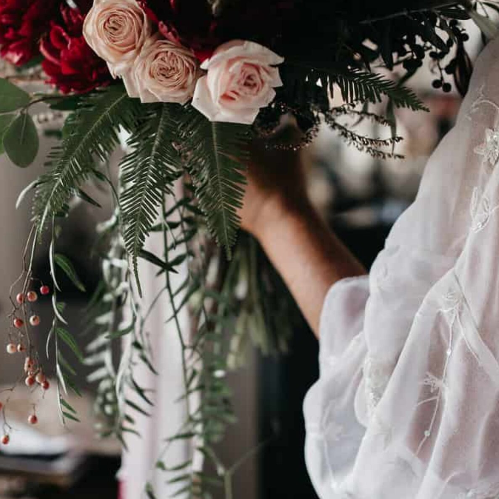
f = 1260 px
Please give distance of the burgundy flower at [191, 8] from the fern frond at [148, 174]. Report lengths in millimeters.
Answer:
148
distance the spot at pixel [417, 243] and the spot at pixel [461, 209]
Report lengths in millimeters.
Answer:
48
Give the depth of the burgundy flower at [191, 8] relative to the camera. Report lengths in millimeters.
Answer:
1066
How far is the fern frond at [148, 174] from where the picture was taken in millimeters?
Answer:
1095
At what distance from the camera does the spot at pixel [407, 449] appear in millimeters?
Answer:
1094
